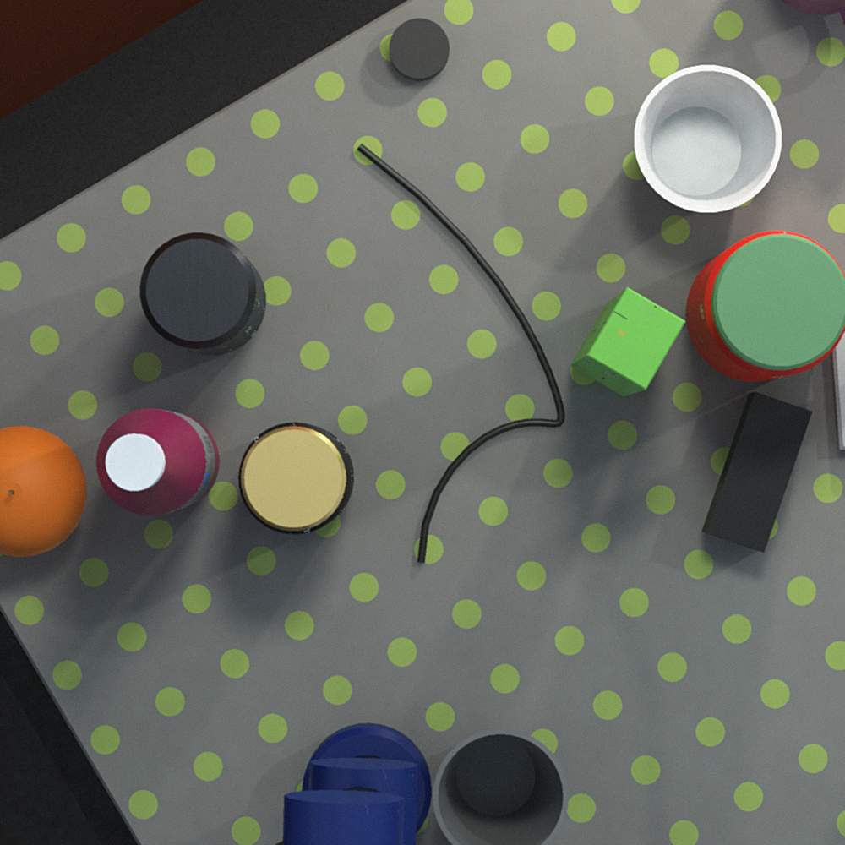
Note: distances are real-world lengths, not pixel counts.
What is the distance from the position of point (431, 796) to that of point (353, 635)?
0.358 ft

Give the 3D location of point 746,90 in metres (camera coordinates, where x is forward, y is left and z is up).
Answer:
(1.772, -0.189, 0.194)

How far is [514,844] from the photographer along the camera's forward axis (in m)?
1.75

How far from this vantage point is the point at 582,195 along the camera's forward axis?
1.83m

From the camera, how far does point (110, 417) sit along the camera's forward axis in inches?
72.17

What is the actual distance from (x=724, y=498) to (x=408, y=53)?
32.7 cm

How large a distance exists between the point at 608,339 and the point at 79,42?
0.96 metres

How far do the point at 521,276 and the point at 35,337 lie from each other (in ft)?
0.97

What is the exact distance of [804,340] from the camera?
1.69 meters

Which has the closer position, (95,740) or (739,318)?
(739,318)

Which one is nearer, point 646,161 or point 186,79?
point 646,161

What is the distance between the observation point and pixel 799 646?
6.010 ft

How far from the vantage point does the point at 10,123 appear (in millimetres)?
2622

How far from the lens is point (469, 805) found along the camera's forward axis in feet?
5.99

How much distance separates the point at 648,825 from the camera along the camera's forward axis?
1831 mm

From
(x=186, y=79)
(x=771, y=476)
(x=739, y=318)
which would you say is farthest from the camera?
(x=186, y=79)

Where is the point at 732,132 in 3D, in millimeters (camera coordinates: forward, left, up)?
(1831, -187, 175)
